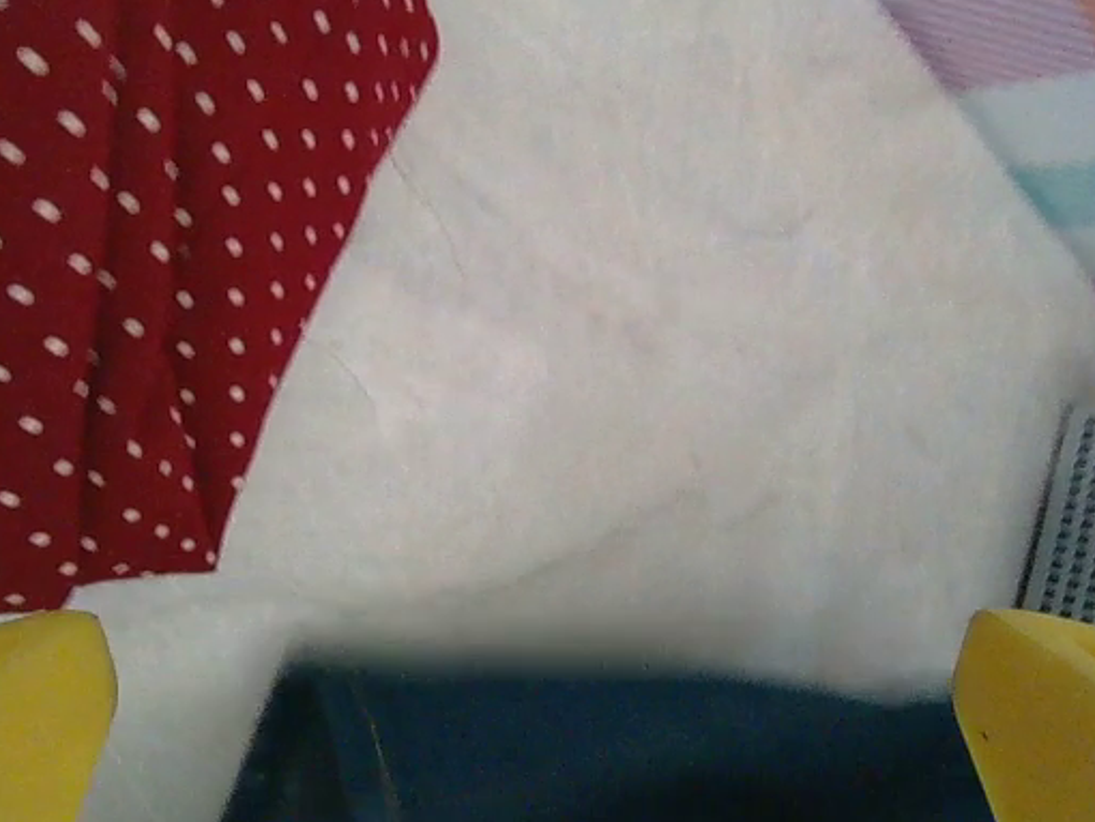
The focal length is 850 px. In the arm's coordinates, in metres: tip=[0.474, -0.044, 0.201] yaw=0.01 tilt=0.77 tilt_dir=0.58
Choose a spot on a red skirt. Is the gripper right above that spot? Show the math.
Red skirt: at (144, 39)
Going straight down, the gripper lands at: (171, 460)
Offset right in the image ≈ -0.007 m
Offset up in the image ≈ 0.091 m
Image right, in the arm's axes = (cos(yaw), sin(yaw)) = (cos(0.01), sin(0.01)) = (1.000, 0.010)
Image up, in the arm's axes = (-sin(yaw), cos(yaw)) = (-0.010, 1.000)
Move = offset right * image right + offset up * image up = -0.007 * (1.000, 0.010) + 0.091 * (-0.010, 1.000) = (-0.008, 0.091) m
Goal = tip + move = (0.474, -0.044) + (-0.008, 0.091) = (0.466, 0.047) m
Distance to move = sqrt((-0.008)^2 + 0.091^2) = 0.091 m
Lined up (within 0.02 m)? 0.091 >= 0.02, so no
